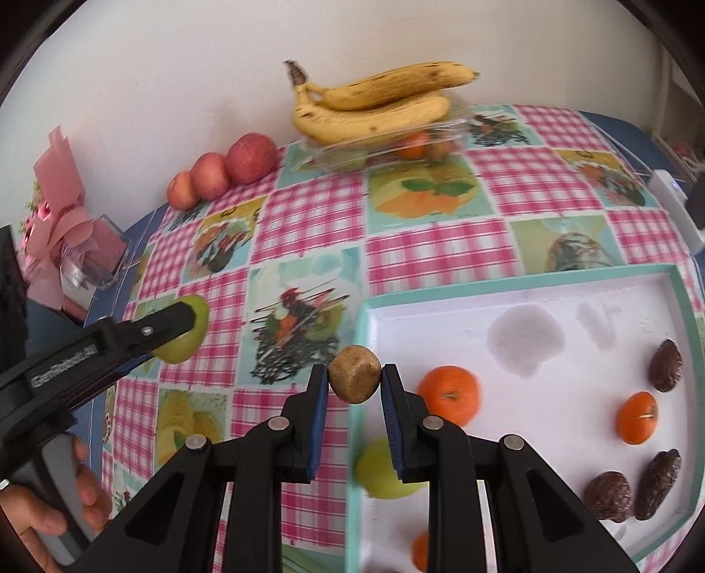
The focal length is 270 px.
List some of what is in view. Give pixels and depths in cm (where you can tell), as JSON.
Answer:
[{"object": "pale green fruit", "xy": [380, 474], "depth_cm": 12.0}, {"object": "glossy checked tablecloth", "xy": [308, 220], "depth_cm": 26.5}, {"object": "clear plastic punnet", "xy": [387, 145]}]

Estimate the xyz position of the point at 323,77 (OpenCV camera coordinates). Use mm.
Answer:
(-40, -323, 287)

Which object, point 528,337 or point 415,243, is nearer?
point 528,337

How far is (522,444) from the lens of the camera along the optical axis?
6.2 cm

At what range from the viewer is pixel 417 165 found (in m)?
0.261

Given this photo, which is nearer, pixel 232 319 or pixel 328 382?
pixel 328 382

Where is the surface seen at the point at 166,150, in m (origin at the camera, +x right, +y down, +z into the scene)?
(-0.351, -0.290, 0.364)

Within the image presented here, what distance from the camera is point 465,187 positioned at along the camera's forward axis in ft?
0.735

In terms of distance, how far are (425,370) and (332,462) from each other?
0.090 m

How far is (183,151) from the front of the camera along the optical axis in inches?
14.69

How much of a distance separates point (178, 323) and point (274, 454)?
8.4 cm

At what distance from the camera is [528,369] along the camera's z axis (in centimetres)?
14.8

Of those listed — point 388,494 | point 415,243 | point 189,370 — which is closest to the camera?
point 388,494

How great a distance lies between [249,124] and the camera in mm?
349

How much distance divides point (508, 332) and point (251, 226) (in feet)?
0.936

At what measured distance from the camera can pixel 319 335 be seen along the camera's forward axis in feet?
0.690

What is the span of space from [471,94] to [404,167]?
0.207 m

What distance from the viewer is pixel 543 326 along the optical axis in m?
0.156
